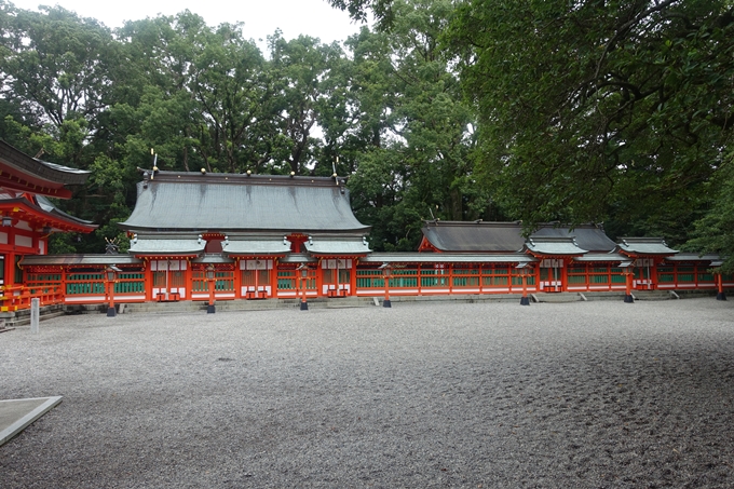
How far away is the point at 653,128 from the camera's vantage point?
5.89 metres

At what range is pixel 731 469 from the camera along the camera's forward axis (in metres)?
3.53

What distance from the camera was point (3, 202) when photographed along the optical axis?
41.3 feet

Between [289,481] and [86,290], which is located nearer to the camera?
[289,481]

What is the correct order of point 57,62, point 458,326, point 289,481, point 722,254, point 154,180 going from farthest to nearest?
point 57,62, point 154,180, point 722,254, point 458,326, point 289,481

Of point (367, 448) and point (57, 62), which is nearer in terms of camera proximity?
point (367, 448)

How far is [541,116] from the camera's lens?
6.26 meters

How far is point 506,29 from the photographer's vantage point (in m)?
5.88

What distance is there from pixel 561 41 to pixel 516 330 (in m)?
7.39

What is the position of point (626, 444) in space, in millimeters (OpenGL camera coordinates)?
(2413, -1856, -4023)

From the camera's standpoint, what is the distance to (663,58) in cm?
455

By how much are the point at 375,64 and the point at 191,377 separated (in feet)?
87.3

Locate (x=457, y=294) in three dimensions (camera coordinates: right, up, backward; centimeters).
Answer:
(424, -234, -2036)

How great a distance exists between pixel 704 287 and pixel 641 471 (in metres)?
24.8

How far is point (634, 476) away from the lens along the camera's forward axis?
3.44 m

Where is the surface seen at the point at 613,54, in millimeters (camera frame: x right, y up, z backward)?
(3062, 2359, -5375)

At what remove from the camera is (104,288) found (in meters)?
17.3

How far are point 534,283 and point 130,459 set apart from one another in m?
20.3

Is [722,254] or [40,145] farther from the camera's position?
[40,145]

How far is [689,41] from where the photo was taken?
14.2ft

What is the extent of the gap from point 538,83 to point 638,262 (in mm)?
20378

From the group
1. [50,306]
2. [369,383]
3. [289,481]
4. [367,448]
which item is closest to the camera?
[289,481]

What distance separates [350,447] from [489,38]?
5953mm
